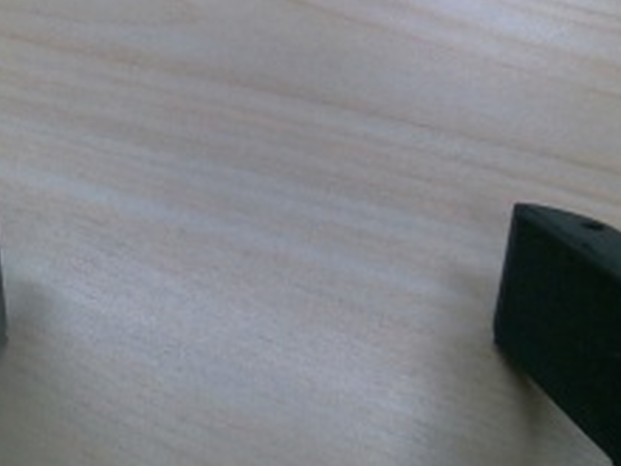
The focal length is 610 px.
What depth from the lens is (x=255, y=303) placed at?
11.8cm

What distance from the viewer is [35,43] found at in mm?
136

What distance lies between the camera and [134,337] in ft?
0.366

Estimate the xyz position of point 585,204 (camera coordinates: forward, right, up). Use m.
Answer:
(0.137, 0.055, 0.006)

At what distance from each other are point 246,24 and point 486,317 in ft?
0.279

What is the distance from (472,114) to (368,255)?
1.69 inches

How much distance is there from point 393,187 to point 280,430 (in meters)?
0.055

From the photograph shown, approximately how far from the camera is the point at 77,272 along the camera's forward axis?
0.115 m

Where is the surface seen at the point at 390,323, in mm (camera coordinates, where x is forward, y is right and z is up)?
(120, 14, -17)

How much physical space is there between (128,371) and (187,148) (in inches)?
1.92

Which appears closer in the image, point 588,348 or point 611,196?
point 588,348

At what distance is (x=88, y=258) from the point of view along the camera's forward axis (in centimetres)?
11.7

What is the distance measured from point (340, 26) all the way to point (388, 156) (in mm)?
37

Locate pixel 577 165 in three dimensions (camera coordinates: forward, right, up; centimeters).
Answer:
(14.1, 5.5, 1.5)

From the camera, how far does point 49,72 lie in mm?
133

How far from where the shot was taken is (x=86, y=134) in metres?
0.128

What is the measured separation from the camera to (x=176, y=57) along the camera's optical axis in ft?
0.459

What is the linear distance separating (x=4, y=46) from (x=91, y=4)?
24 mm

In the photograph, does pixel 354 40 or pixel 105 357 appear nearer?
pixel 105 357

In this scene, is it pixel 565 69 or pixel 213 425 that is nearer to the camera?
pixel 213 425

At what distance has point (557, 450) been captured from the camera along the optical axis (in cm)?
11.1
